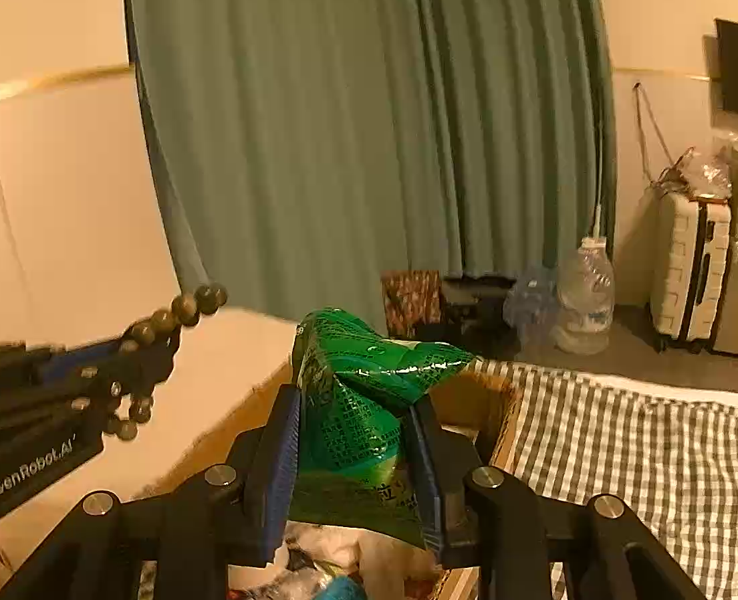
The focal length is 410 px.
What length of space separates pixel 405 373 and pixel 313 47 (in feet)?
4.392

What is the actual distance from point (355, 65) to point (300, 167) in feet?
1.793

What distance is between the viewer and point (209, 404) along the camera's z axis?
0.575 m

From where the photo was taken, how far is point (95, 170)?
2.078 feet

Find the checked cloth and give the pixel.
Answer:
(688, 483)

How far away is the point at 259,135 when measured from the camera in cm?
103.5

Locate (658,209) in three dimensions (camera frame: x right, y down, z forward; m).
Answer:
(1.334, -0.406, 1.514)

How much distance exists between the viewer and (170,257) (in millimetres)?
817

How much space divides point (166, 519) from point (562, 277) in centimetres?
167.2

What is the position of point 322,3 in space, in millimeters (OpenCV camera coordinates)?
(-149, -1009, 1130)

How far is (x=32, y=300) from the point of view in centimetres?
55.8

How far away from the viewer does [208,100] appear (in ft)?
2.898

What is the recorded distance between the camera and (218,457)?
32.1cm

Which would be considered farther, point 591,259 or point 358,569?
point 591,259

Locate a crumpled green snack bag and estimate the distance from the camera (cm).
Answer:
(360, 398), 10.2 cm

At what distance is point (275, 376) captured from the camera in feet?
1.276

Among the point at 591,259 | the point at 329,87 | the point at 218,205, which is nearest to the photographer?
the point at 218,205

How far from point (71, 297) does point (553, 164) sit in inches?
78.14

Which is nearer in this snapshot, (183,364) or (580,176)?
(183,364)
